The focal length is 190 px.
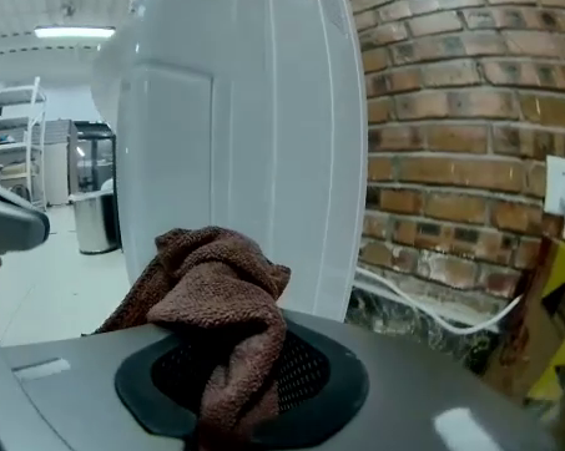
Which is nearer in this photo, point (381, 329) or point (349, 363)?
point (349, 363)

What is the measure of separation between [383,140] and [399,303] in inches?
12.97

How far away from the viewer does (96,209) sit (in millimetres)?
625

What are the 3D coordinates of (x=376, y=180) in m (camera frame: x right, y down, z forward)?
(0.199, -0.093, 0.384)

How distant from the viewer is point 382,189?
378 mm

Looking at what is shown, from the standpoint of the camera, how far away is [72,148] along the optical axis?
87.68 inches

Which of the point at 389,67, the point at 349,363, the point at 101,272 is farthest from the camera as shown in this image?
the point at 101,272

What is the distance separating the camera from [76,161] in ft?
7.973

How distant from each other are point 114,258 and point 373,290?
3.313 feet

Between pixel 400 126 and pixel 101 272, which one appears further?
pixel 101 272

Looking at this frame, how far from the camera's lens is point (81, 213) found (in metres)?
0.583

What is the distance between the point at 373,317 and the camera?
0.396m

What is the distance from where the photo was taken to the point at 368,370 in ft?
0.171

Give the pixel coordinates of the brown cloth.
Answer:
(217, 300)

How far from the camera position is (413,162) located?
1.077 ft

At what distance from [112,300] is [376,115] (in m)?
0.843

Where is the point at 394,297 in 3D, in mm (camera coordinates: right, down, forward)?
(236, 148, 367)

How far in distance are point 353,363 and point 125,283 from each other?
0.735m
